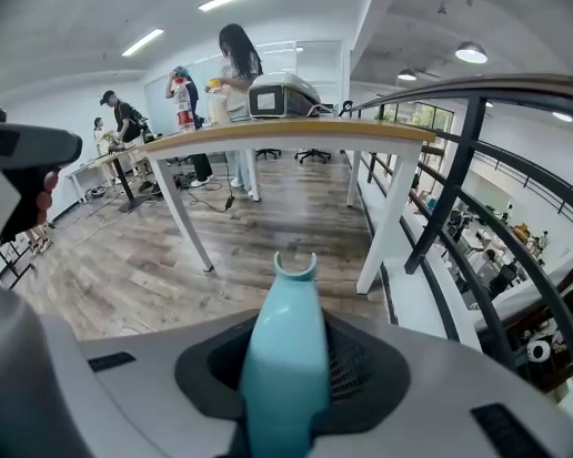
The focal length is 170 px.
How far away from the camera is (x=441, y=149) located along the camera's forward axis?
15.436ft

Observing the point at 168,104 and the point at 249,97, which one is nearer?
the point at 249,97

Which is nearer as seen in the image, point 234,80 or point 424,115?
point 234,80

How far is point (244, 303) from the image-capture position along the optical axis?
80.5cm

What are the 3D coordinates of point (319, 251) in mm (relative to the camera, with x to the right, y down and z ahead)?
(212, 145, 1069)

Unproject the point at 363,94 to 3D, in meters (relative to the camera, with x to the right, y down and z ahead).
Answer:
(2.541, -4.536, 4.379)

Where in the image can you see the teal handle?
(287, 333)

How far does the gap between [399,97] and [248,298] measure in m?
1.614

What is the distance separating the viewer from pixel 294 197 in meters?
1.677

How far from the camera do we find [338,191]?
5.816 ft

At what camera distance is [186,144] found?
0.484m

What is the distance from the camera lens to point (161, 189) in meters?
0.650

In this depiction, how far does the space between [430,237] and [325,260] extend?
58.6 centimetres

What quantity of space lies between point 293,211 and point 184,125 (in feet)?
3.475

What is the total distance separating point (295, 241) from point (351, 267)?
41.4 cm

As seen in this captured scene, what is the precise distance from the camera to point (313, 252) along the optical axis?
106.3cm

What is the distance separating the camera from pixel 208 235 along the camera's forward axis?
1263 millimetres

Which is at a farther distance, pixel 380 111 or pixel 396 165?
pixel 380 111
